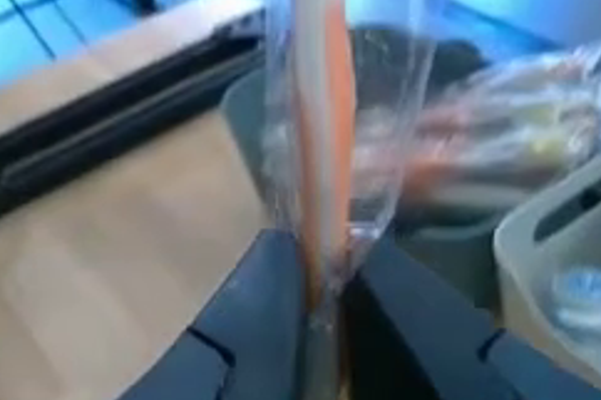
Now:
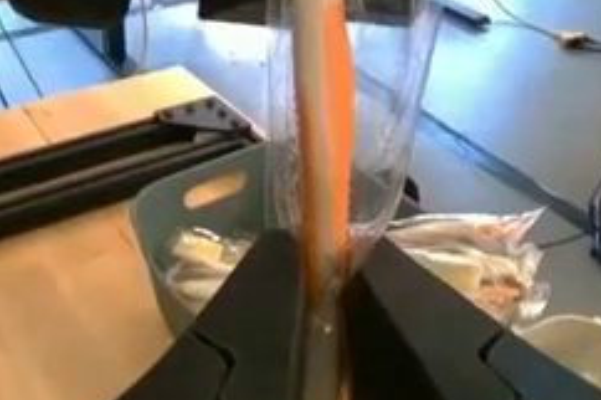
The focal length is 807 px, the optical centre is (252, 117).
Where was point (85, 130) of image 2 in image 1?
[152, 58]
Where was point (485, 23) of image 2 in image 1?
out of view
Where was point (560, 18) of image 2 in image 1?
out of view
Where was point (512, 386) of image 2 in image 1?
on the gripper
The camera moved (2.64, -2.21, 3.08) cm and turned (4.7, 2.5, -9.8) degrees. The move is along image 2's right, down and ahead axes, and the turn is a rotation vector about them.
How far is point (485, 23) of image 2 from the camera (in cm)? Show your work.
In image 1: out of view, so can't triangulate
Depth by eye ~ 316.3 cm
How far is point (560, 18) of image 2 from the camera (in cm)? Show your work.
In image 1: out of view, so can't triangulate
Depth by eye ~ 315.0 cm
